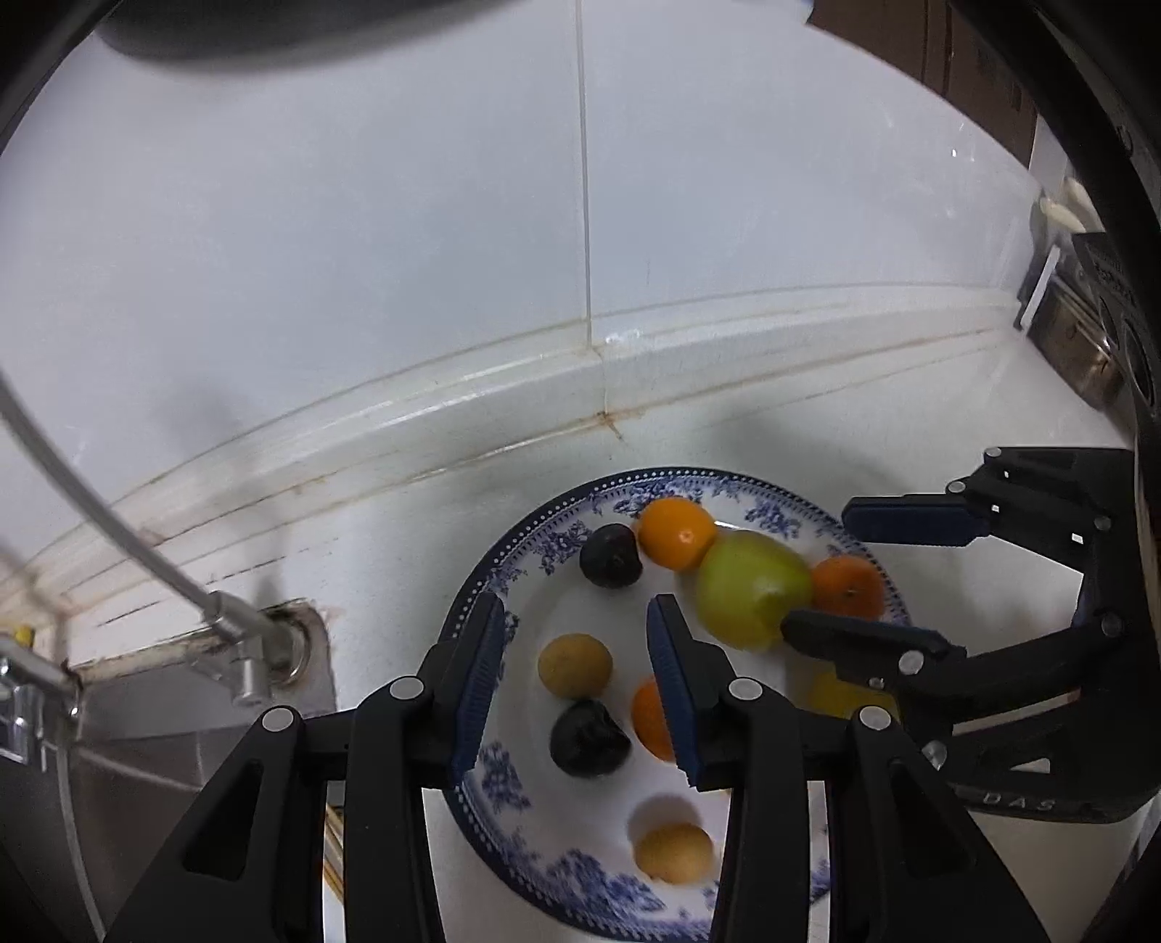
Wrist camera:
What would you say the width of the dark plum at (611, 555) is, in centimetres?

Approx. 2.7cm

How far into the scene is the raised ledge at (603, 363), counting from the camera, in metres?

Approx. 0.241m

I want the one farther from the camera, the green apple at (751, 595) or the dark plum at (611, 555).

The dark plum

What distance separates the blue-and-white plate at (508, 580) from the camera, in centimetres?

Approx. 19.5cm

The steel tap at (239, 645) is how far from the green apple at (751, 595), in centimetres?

Approx. 22.7cm

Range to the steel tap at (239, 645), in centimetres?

Approx. 15.8cm

